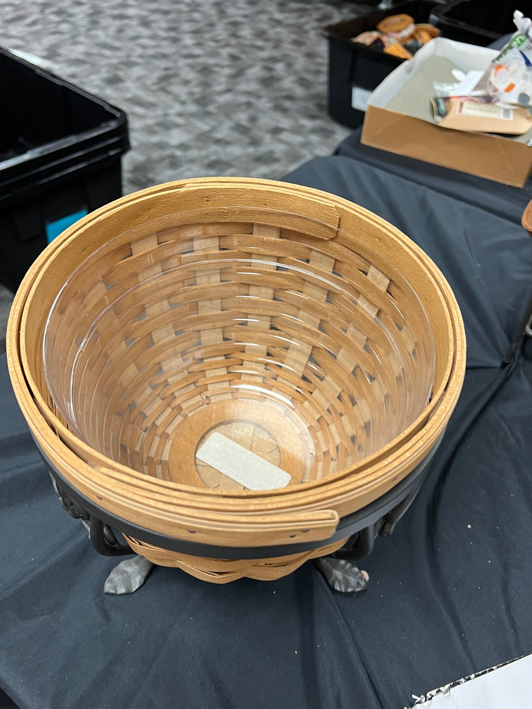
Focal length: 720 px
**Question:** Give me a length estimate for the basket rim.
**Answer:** Looks like 284 millimetres.

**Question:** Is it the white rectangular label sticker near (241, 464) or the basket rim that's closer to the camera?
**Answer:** The basket rim, it seems.

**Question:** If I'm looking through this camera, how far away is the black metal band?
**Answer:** It's 409 millimetres away.

